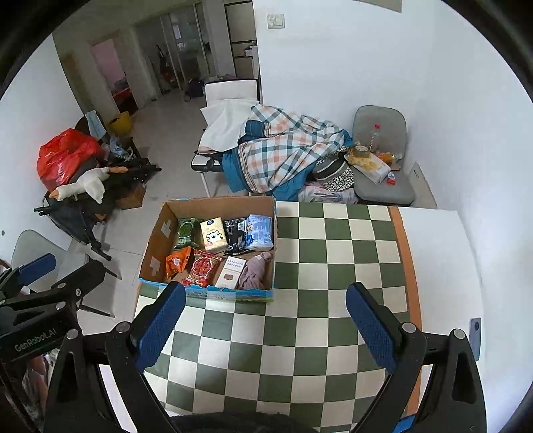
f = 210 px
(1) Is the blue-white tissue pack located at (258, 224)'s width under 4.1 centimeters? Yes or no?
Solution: No
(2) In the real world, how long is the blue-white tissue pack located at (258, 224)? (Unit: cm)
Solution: 9.9 centimeters
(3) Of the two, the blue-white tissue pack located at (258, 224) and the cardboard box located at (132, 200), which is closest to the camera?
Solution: The blue-white tissue pack
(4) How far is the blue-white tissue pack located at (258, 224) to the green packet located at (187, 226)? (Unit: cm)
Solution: 21.1 centimeters
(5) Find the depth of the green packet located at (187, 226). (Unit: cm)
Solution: 57.8 centimeters
